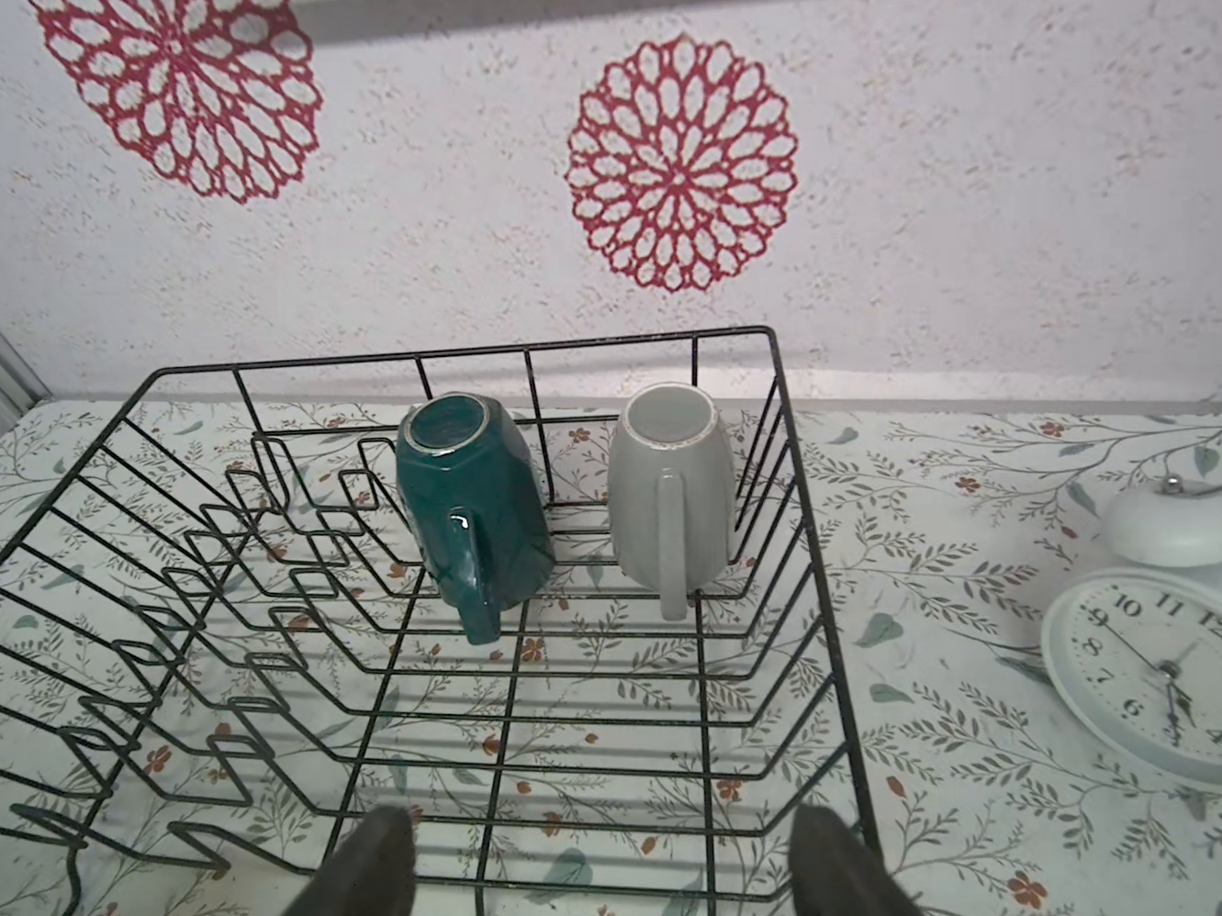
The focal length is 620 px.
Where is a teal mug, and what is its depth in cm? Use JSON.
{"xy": [465, 479], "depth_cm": 33.4}
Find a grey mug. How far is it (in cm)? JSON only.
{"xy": [674, 491], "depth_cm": 32.7}
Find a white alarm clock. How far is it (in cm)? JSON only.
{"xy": [1218, 644], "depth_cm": 26.5}
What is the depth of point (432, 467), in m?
0.33
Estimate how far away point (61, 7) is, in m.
0.44
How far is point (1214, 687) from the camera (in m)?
0.27
